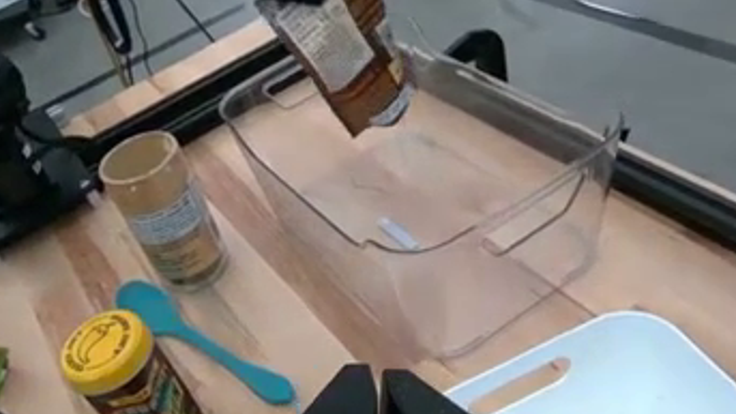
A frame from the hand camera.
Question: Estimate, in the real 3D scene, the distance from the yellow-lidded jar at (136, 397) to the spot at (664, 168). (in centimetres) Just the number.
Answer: 38.5

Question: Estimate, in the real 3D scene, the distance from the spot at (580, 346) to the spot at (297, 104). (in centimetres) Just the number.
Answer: 44.9

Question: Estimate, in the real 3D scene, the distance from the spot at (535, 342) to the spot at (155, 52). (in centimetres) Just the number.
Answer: 302.1

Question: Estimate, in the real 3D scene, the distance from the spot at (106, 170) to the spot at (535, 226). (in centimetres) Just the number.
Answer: 29.0

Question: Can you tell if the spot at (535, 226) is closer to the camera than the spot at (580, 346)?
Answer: No.

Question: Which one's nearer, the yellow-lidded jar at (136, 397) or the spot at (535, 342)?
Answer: yellow-lidded jar at (136, 397)

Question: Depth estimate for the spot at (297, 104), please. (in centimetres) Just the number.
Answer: 71.6

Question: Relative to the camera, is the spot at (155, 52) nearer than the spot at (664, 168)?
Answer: No.

